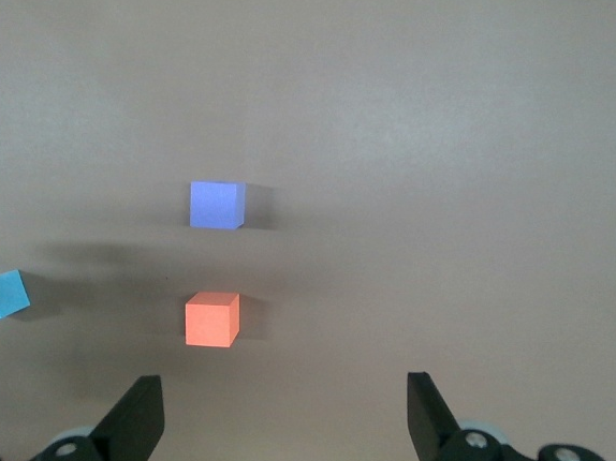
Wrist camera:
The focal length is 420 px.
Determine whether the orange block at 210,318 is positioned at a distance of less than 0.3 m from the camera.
no
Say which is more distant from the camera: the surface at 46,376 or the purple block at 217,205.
the surface at 46,376
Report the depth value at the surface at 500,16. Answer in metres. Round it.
about 0.53 m
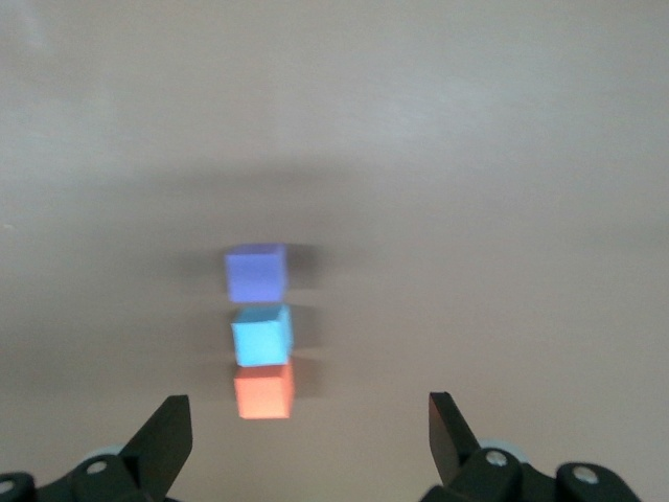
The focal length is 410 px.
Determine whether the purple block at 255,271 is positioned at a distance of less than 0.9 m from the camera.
yes
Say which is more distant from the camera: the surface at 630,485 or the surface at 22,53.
the surface at 630,485
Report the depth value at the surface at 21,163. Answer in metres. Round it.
about 0.52 m
